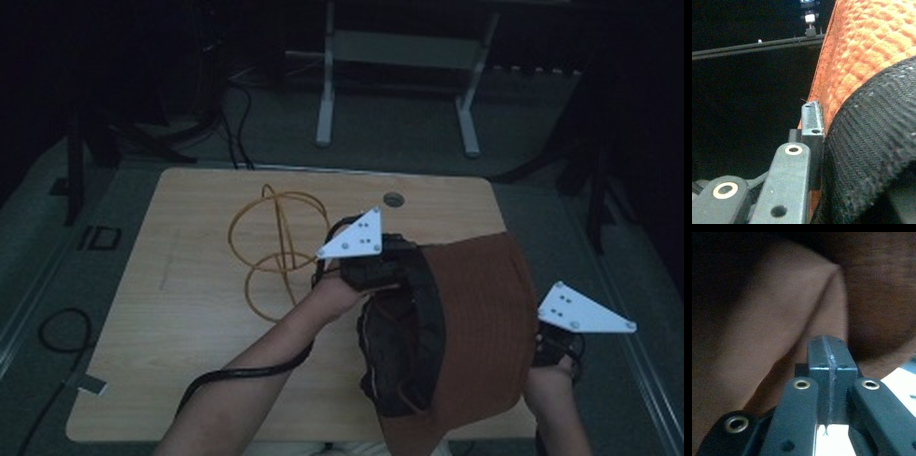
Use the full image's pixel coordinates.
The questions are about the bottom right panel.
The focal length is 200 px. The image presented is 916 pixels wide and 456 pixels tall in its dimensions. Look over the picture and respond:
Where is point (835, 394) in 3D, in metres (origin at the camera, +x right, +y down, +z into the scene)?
(0.013, 0.022, 0.086)

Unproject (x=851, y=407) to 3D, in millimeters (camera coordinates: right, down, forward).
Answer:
(19, 26, 83)

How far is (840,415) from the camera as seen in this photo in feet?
0.29

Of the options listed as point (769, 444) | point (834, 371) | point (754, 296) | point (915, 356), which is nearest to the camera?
point (769, 444)

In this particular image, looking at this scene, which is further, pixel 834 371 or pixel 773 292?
pixel 773 292

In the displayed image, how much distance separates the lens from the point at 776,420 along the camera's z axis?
0.190 ft

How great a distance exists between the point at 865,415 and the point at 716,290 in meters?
0.11

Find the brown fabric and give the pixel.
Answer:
[746,348]

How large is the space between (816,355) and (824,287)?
58 mm

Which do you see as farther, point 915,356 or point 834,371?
point 915,356

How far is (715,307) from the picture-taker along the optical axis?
128mm

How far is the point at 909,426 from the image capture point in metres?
0.06

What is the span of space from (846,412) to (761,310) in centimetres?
8.0

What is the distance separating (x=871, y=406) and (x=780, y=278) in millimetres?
95

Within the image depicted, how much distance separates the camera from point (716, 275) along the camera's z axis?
130 millimetres

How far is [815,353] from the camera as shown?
0.10m

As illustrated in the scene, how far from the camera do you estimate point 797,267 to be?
129 mm

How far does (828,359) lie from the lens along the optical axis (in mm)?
92
